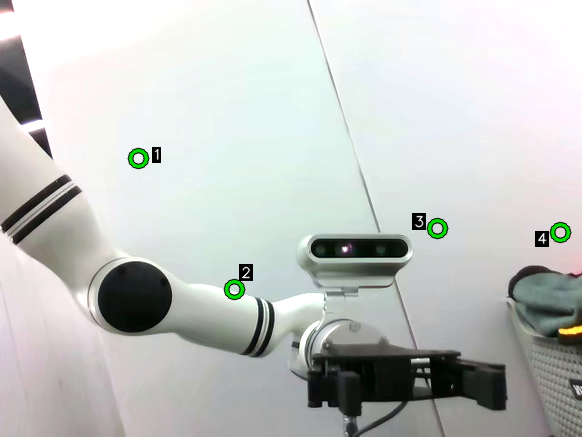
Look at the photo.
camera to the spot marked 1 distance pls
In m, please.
roughly 0.748 m

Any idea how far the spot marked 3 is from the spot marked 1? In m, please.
roughly 0.414 m

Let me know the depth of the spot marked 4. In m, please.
roughly 0.739 m

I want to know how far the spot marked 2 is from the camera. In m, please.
roughly 0.727 m

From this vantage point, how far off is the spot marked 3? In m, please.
roughly 0.740 m

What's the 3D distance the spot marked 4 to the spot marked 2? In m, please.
roughly 0.440 m

